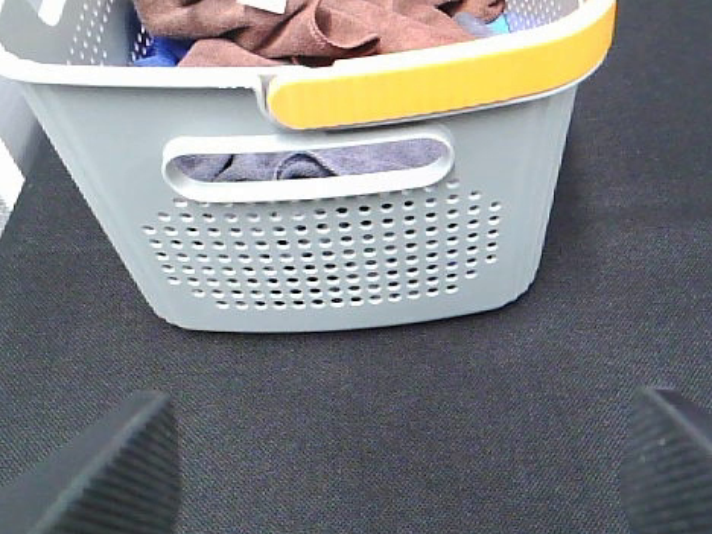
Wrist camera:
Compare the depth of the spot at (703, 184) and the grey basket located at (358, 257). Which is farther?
The spot at (703, 184)
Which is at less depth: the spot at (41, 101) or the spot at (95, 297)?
The spot at (41, 101)
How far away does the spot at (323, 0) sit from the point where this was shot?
17 inches
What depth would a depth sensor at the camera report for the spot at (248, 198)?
13 inches
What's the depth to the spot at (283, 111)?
11 inches
